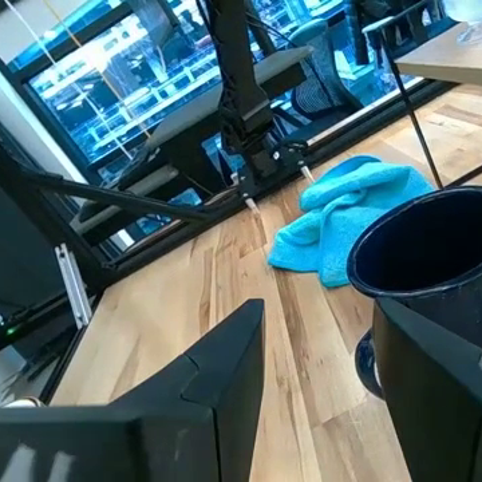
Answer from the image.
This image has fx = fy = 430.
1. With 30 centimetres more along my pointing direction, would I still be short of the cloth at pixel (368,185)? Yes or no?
yes
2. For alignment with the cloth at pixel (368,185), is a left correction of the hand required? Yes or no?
no
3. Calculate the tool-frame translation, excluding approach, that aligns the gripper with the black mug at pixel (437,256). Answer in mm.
The in-plane displacement from the gripper axis to the black mug at pixel (437,256) amounts to 97 millimetres right and 60 millimetres down.
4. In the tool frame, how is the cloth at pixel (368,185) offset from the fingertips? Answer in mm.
The hand-frame displacement from the fingertips to the cloth at pixel (368,185) is 89 millimetres right, 61 millimetres down and 403 millimetres forward.
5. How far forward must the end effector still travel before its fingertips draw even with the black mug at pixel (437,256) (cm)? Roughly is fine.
Roughly 18 centimetres ahead of the tips.
